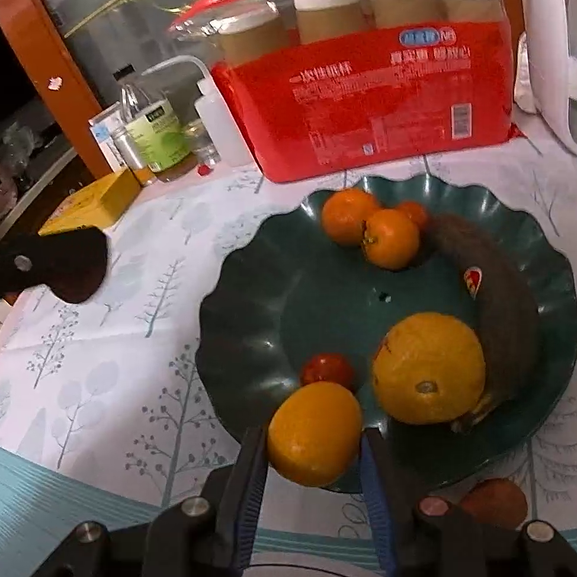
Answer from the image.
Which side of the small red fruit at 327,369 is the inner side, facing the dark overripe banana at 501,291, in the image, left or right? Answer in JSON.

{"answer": "right"}

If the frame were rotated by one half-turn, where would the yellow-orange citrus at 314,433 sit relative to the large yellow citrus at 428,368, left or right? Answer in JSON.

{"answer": "right"}

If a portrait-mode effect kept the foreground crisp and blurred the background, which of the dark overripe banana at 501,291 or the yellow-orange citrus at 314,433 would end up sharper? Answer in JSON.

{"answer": "the yellow-orange citrus"}

